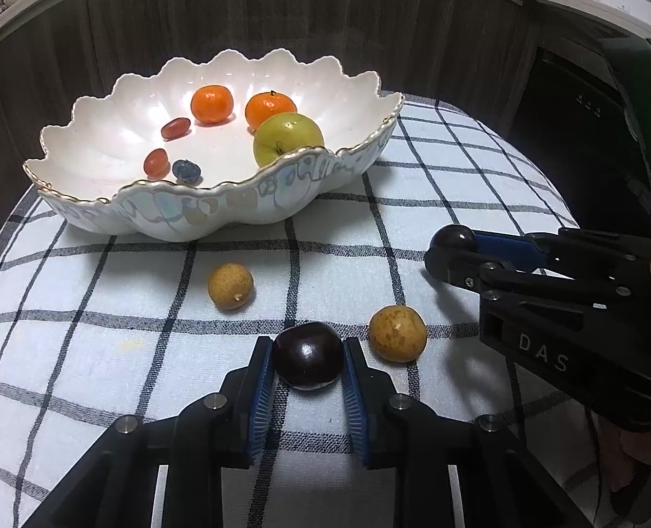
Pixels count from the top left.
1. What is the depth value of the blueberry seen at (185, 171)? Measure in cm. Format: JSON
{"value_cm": 18.3}
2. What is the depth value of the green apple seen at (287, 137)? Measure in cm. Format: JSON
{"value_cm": 17.5}
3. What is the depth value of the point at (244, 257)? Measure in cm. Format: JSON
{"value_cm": 16.6}
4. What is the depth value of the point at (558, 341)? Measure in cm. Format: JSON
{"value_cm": 6.4}
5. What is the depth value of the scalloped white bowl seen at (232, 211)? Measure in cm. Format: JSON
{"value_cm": 12.7}
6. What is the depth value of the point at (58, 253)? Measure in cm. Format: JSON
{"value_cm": 15.0}
